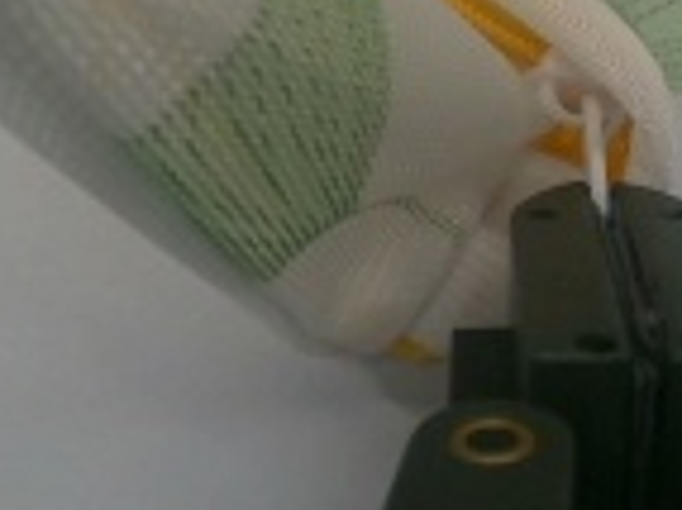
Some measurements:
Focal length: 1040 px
Question: Where along the depth axis is the point at (527, 507), counting from the camera, in meters?
Answer: 0.064 m

Question: Can you tell how far the point at (488, 240) is from the camera, in meters?
Answer: 0.112 m

Question: What depth would a depth sensor at the camera report for the point at (560, 69), in meters?
Answer: 0.116 m

Question: Guess how far the point at (355, 417) is from the lens. Measure in meters.
Answer: 0.100 m

